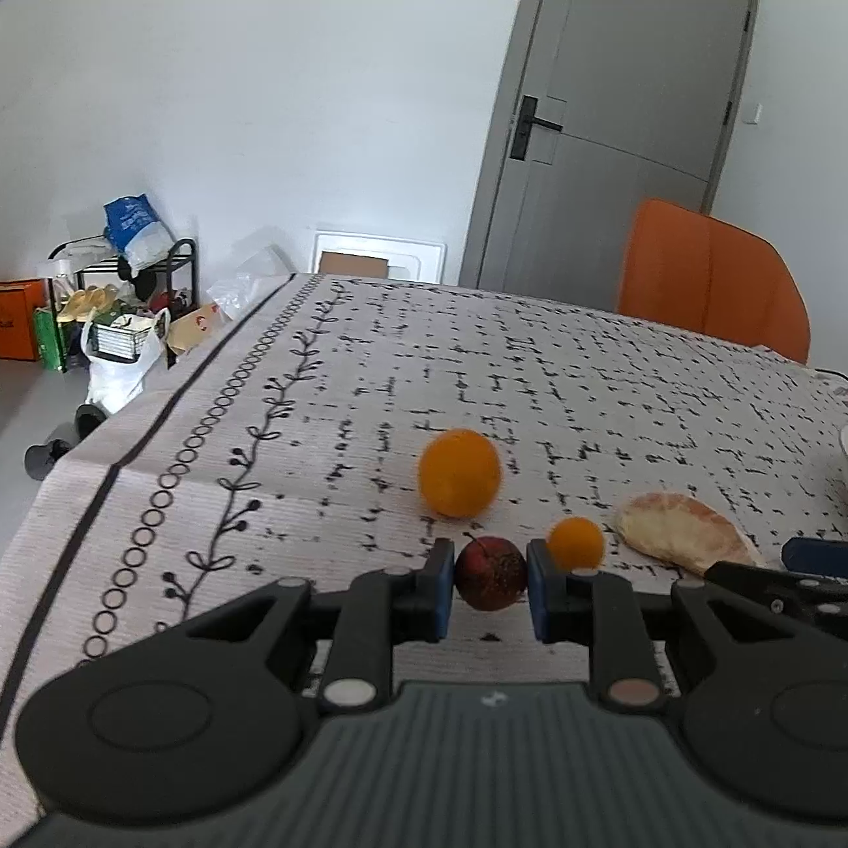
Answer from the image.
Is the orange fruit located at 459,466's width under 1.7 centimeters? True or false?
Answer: False.
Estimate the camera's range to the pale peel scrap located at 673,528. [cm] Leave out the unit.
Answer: 21.8
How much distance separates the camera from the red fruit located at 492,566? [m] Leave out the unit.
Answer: 0.129
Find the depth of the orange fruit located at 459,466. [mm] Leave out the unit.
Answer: 200
